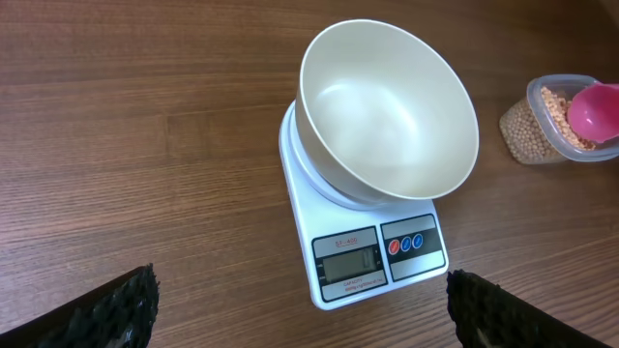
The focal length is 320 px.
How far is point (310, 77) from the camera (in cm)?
27.3
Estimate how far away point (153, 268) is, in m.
0.248
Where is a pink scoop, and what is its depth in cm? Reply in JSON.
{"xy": [595, 111], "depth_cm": 37.3}
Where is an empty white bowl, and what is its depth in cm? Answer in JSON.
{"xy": [388, 127], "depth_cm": 32.8}
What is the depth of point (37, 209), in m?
0.238
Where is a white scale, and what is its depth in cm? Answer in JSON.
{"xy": [372, 259], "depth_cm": 28.9}
